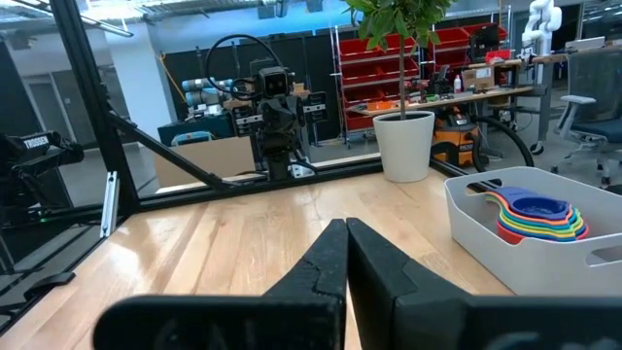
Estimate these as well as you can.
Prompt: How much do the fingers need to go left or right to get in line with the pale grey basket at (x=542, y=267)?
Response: To be in line with the pale grey basket, the fingertips should slide 8.0 in to the right.

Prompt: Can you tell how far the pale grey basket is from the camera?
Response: The camera's distance to the pale grey basket comes out to 11.4 in.

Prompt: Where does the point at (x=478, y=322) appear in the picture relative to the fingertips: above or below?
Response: The point at (x=478, y=322) appears below the fingertips in the picture.

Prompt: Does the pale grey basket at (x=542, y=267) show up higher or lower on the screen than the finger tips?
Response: The pale grey basket at (x=542, y=267) is lower in the picture.

